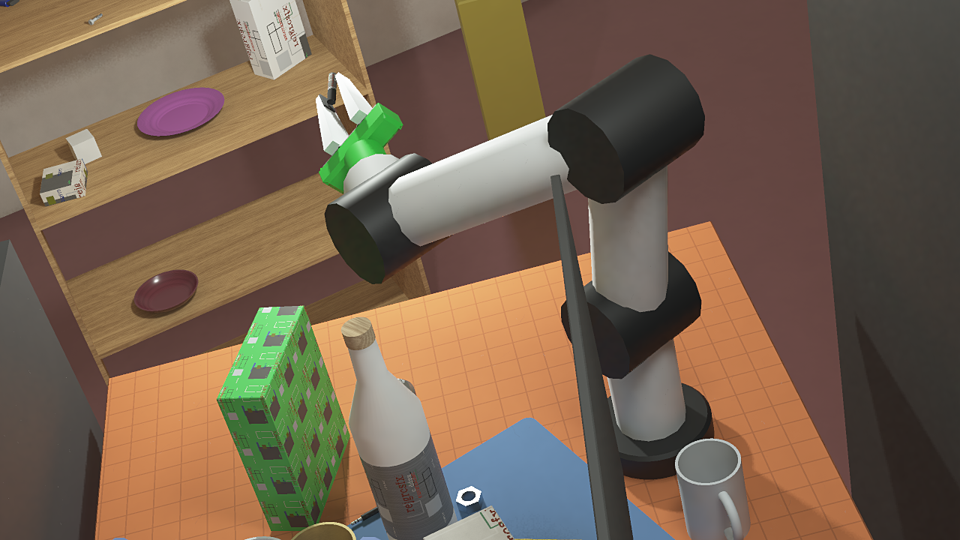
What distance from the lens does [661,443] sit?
5.323ft

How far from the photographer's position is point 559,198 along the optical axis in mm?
1220

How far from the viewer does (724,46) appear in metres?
3.80

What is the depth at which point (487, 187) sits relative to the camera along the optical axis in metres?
1.48

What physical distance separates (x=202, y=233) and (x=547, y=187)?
1699 mm

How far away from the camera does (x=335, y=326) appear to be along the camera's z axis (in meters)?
1.97

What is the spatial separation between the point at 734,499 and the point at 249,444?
0.51 meters

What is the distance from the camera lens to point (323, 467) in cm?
170.7

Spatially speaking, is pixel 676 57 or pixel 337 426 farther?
pixel 676 57

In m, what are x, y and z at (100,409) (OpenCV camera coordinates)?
(-0.788, 0.291, 3.135)

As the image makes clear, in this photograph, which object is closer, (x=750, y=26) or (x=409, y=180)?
(x=409, y=180)

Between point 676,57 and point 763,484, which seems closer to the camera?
point 763,484

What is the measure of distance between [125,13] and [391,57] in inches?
65.86

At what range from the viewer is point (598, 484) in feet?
3.12

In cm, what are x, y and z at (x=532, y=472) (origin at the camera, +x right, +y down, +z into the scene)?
(5.9, 22.5, 167.6)

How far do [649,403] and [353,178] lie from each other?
0.40 m

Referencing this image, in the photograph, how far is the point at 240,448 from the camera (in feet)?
5.30
